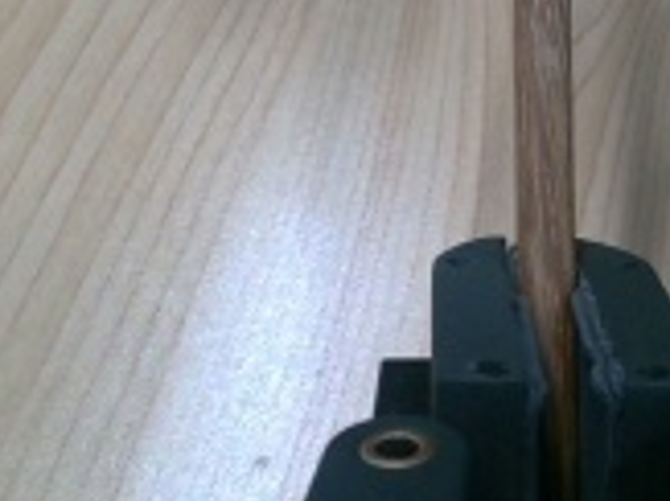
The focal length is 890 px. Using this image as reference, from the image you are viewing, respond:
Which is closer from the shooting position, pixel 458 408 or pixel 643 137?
pixel 458 408

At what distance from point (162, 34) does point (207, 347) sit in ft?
0.265

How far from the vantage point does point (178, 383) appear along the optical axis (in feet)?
0.519

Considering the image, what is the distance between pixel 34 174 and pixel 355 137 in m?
0.064

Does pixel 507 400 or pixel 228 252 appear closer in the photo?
pixel 507 400

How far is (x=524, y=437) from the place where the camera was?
76mm

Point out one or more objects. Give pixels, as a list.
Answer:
- chopstick (544, 84)

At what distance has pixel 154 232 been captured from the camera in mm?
178

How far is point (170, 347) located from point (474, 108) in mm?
78

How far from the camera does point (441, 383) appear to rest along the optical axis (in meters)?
0.076

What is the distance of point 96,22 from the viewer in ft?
0.698

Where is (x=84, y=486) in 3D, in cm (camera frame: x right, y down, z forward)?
(-4.0, 3.9, 15.0)

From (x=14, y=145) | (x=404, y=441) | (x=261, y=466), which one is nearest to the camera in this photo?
(x=404, y=441)

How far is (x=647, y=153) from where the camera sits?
176 mm

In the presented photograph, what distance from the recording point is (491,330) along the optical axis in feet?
0.274

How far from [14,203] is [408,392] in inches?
4.83

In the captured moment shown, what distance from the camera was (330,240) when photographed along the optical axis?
6.77 inches

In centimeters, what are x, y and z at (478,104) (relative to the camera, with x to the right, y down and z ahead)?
(3.1, -3.0, 18.7)
